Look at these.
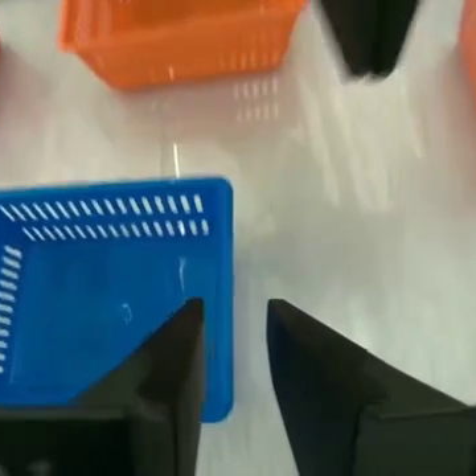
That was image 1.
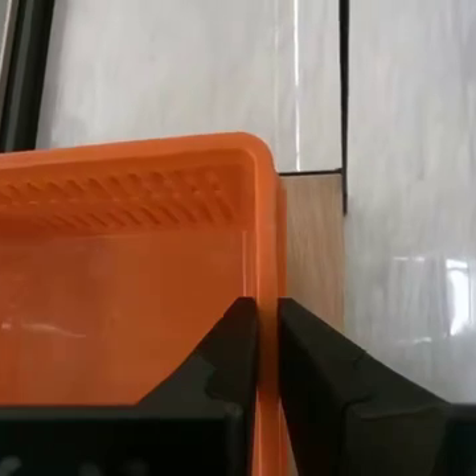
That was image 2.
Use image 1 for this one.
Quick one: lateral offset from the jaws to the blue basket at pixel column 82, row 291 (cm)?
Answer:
8.0 centimeters to the left.
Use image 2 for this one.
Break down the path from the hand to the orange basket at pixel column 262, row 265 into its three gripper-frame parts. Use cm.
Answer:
Move the gripper 0.2 centimeters to the left, 1.6 centimeters up and 0.3 centimeters back.
